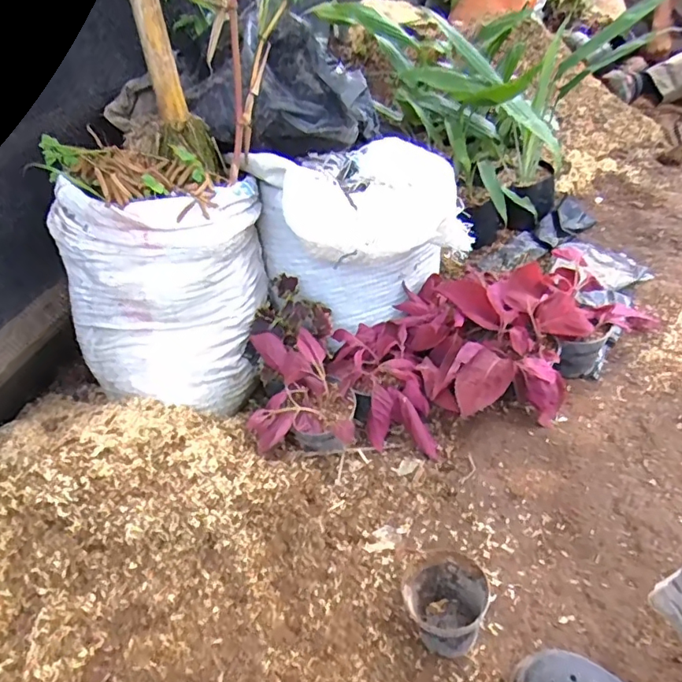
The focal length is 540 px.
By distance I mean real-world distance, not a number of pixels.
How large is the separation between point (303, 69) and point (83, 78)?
387 mm

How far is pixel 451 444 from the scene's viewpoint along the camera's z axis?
0.90 meters

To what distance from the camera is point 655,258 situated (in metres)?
1.26

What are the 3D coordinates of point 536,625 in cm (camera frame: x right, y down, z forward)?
(23.6, 34.4, 65.2)

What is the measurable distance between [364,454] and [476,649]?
13.22 inches

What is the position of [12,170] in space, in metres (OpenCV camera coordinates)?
(-0.487, -0.252, 0.799)

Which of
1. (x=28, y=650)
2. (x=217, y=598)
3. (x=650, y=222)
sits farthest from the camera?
(x=650, y=222)

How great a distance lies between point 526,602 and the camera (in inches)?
26.64

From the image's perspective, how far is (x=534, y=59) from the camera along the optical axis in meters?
1.63

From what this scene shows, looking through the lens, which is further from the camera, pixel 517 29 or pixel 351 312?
pixel 517 29

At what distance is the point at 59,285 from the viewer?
905mm

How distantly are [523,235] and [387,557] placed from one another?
0.85m

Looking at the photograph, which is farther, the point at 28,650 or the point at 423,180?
the point at 423,180

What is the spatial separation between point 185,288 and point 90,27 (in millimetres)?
499

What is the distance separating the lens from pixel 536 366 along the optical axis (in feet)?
2.87

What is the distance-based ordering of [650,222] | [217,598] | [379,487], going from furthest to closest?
[650,222] → [379,487] → [217,598]

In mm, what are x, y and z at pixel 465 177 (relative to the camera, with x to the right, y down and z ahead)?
(283, -370, 1223)

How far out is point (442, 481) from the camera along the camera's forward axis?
827 mm

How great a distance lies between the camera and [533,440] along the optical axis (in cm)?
87.9

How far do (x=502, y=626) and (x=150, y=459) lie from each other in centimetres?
50.6

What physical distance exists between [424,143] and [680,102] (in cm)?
125.8

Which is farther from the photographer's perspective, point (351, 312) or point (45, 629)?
point (351, 312)

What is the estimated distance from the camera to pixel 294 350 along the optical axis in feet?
2.75
